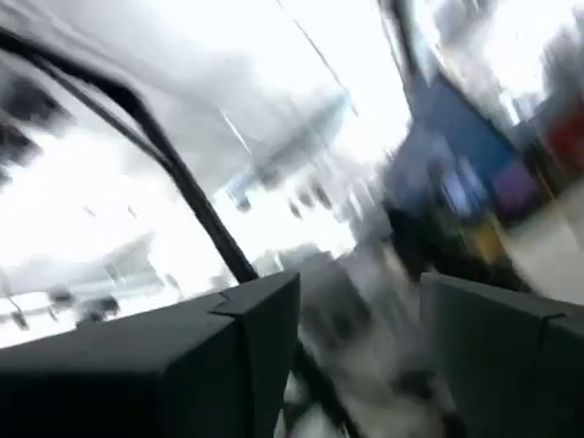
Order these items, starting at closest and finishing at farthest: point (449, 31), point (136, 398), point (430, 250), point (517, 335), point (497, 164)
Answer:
point (136, 398) < point (517, 335) < point (430, 250) < point (497, 164) < point (449, 31)

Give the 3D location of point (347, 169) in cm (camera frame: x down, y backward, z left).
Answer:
(-40.8, -324.6, -46.4)

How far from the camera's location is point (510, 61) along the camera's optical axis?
294.0 cm

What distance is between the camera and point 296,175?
337.0cm

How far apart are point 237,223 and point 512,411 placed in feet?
11.31

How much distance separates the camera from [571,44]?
9.565 ft

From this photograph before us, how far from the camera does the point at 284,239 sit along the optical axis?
338.5cm

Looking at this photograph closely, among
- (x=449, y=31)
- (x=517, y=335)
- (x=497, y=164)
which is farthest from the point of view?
(x=449, y=31)

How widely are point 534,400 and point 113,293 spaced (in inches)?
153.66

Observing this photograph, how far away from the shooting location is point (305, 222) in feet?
11.00

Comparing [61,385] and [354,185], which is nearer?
[61,385]

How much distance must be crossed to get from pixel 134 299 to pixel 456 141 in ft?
10.53

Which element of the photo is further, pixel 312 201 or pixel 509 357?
pixel 312 201

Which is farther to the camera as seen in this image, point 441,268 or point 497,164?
point 497,164

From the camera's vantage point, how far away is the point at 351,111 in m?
3.22

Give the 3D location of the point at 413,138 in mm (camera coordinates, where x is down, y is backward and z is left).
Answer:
(-277, -1321, -415)

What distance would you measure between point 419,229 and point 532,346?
59.6cm

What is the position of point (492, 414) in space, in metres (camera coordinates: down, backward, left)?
(0.038, -0.073, -0.039)

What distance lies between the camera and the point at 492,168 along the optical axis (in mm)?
1038

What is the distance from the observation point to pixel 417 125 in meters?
1.27

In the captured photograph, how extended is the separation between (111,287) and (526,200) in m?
3.48

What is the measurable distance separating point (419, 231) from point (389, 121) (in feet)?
8.85

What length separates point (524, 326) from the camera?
0.06 metres
